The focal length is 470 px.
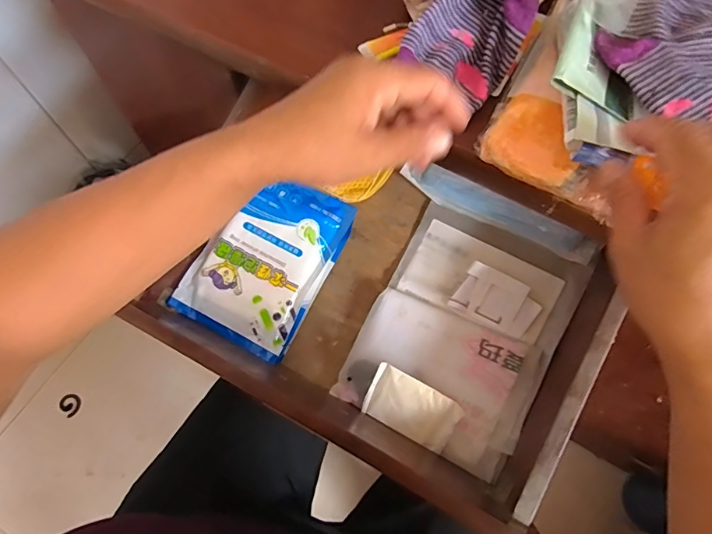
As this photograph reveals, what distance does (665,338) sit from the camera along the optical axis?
0.730 ft

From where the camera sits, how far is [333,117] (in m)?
0.248

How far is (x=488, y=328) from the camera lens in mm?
466

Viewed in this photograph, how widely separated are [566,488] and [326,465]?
0.424 metres

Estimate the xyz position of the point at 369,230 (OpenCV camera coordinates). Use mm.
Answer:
(15, -39, 509)

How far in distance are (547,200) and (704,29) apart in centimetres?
14.7

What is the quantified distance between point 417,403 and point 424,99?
28.1 cm

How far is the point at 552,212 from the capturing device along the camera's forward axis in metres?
0.340

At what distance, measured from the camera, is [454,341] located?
46.3cm

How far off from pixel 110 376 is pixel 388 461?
2.644ft

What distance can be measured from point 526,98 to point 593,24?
0.061 m

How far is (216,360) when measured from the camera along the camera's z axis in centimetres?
38.5

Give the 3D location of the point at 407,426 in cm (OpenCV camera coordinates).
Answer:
(4.9, 15.4, 45.1)

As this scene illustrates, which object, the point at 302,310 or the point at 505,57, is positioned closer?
the point at 505,57

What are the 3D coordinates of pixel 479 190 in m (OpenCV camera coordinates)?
(0.130, -0.081, 0.491)

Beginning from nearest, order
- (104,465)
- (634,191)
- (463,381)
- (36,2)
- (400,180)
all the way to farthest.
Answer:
(634,191) → (463,381) → (400,180) → (36,2) → (104,465)

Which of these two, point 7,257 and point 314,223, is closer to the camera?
point 7,257

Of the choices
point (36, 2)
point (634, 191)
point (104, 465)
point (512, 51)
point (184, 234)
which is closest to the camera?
point (634, 191)

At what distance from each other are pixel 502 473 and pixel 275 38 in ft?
1.478

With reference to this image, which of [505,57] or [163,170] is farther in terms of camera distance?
[505,57]

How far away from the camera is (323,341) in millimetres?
493

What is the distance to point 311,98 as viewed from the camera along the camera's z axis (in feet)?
0.828

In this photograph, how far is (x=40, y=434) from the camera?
881 mm
